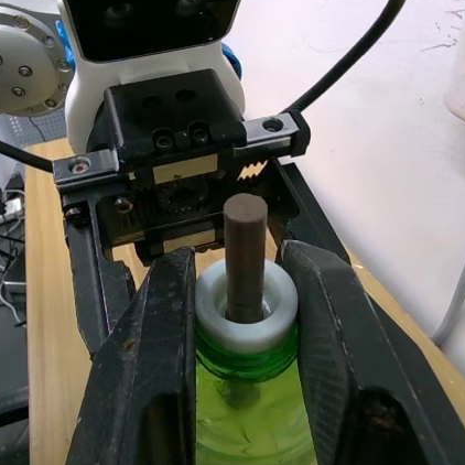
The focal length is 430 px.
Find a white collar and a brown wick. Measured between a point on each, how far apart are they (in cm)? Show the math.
White collar: pixel (248, 337), depth ≈ 7.9 cm
Brown wick: pixel (244, 252), depth ≈ 7.6 cm
Difference across the image ≈ 1.6 cm
Depth difference = 7.9 - 7.6 = 0.3 cm
Distance = sqrt(difference across the image^2 + depth difference^2) = sqrt(1.6^2 + 0.3^2) = 1.6 cm
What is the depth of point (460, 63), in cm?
22.6
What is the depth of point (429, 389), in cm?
6.1
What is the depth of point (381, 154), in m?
0.35
